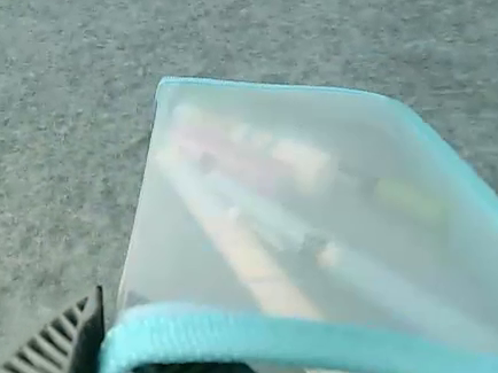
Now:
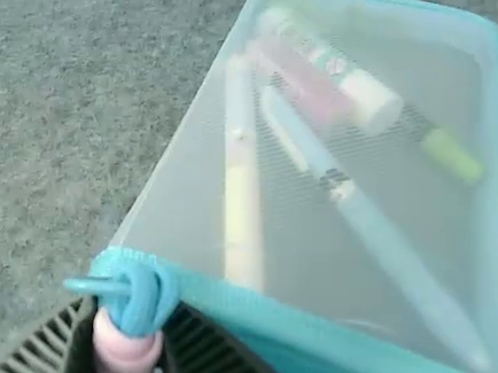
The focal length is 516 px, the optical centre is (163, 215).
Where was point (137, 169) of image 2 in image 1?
[47, 243]
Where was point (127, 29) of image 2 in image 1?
[36, 108]
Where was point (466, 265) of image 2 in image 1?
[354, 311]
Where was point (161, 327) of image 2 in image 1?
out of view
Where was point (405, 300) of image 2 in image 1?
hidden
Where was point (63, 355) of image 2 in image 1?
on the gripper
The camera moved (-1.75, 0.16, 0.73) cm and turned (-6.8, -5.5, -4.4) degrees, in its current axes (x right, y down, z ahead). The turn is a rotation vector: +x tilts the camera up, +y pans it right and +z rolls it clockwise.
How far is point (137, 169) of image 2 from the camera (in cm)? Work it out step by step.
Match in image 1: (47, 243)
Lens distortion: small
With the camera's turn undone = (47, 243) rotated by (6.8, 5.5, 4.4) degrees = (99, 175)
Disparity in x = 99 - 137 = -38 px
Pixels from centre = 99 - 163 = -64 px
Depth = (focal length * move right - pixels from centre * move ahead) / disparity = (516 * (-1.75) - (-64) * 0.73) / (-38) = (-903 - (-46.72)) / (-38) = -856.28 / (-38) = 22.5 cm
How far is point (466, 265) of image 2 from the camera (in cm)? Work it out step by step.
Match in image 1: (354, 311)
Lens distortion: small
With the camera's turn undone = (354, 311) rotated by (6.8, 5.5, 4.4) degrees = (403, 268)
Disparity in x = 403 - 466 = -63 px
Pixels from centre = 403 - 163 = 240 px
Depth = (focal length * move right - pixels from centre * move ahead) / disparity = (516 * (-1.75) - 240 * 0.73) / (-63) = (-903 - 175.2) / (-63) = -1078.2 / (-63) = 17.1 cm
